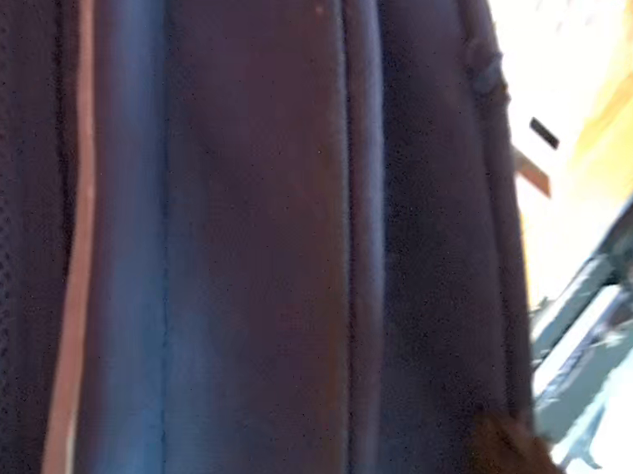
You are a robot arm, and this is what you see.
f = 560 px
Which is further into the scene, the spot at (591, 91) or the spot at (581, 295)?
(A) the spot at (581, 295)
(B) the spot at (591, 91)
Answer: A
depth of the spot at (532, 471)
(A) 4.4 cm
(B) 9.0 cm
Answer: B
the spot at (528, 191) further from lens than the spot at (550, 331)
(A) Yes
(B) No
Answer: B
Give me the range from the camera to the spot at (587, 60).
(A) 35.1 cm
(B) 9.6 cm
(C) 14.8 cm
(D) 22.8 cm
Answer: A
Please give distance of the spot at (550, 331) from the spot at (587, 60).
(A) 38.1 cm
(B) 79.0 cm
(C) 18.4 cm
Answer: C
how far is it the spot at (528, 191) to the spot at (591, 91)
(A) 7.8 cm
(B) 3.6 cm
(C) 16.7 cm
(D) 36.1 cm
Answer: A
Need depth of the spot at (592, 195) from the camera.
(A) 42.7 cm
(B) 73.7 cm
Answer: A
